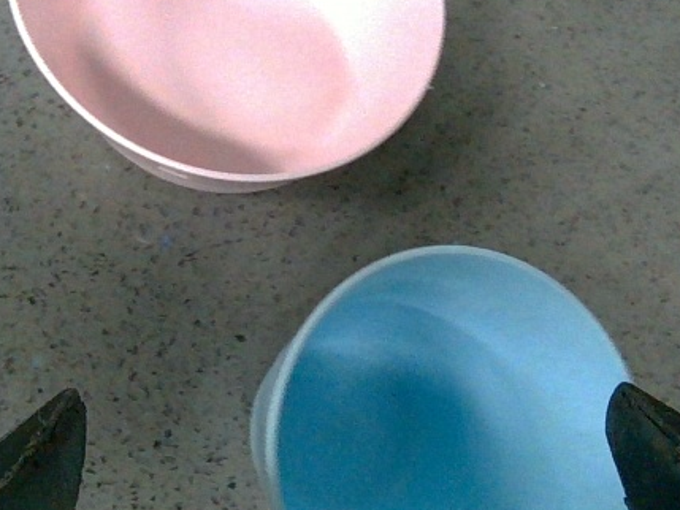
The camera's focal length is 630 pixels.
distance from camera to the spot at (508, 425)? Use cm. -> 15.3 cm
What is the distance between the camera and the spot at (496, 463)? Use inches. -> 6.1 in
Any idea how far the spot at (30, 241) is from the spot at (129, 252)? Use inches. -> 1.1 in
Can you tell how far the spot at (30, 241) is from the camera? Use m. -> 0.178 m
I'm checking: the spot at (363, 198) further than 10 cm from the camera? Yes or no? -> Yes
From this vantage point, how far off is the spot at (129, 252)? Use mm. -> 186 mm
